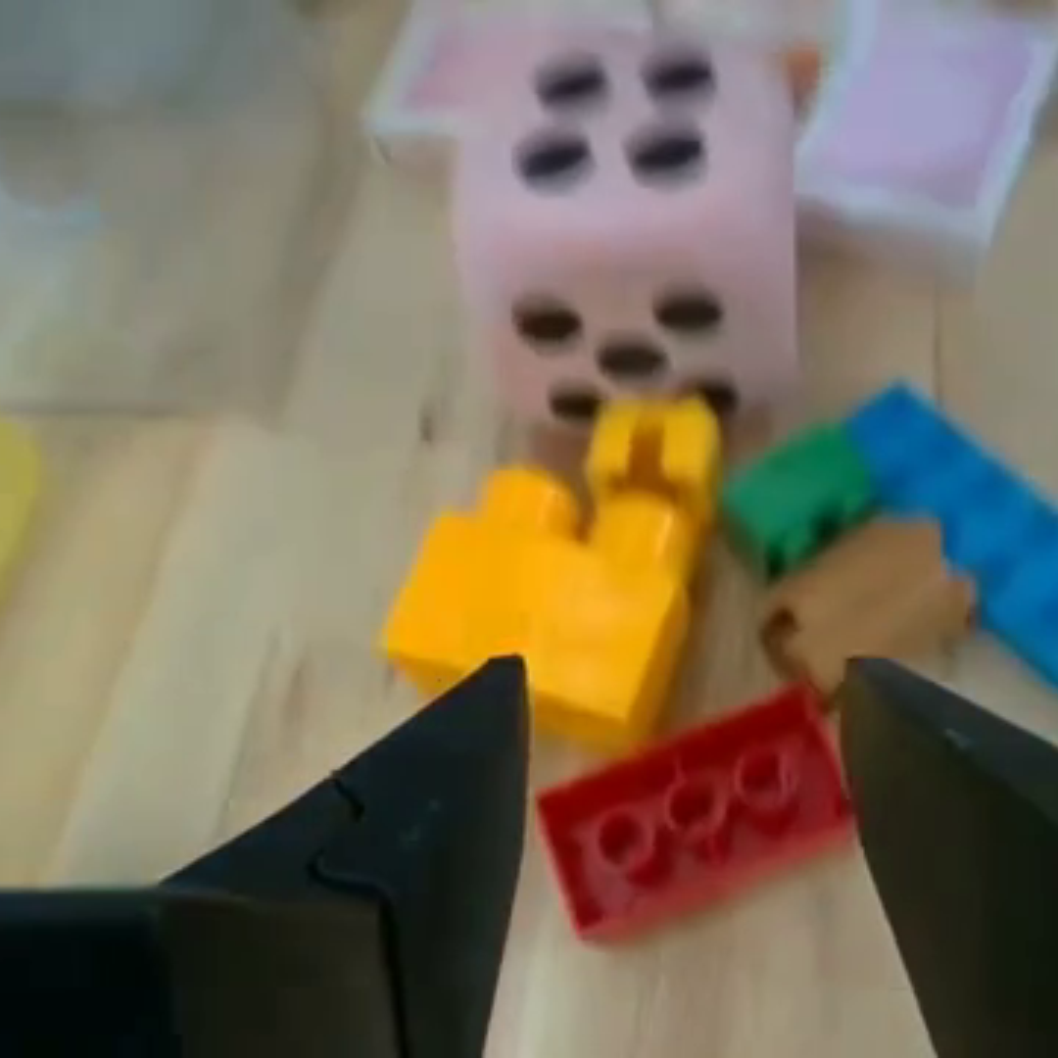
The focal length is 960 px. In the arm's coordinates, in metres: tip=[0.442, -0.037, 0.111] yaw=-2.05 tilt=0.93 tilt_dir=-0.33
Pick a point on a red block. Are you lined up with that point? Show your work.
Red block: at (692, 824)
Going straight down, the gripper lands at: (759, 890)
Gap right in the image ≈ -0.013 m
Gap up in the image ≈ 0.015 m
Image right, in the arm's axes = (cos(yaw), sin(yaw)) = (cos(-2.05), sin(-2.05)) = (-0.461, -0.887)
Image up, in the arm's axes = (-sin(yaw), cos(yaw)) = (0.887, -0.461)
Move = gap right × image right + gap up × image up = -0.013 × (-0.461, -0.887) + 0.015 × (0.887, -0.461) = (0.019, 0.005) m
Target = tip + move = (0.442, -0.037) + (0.019, 0.005) = (0.461, -0.032) m
Distance to move = √(0.019² + 0.005²) = 0.01965 m
Lined up (within 0.02 m)? 0.01965 < 0.02, so yes
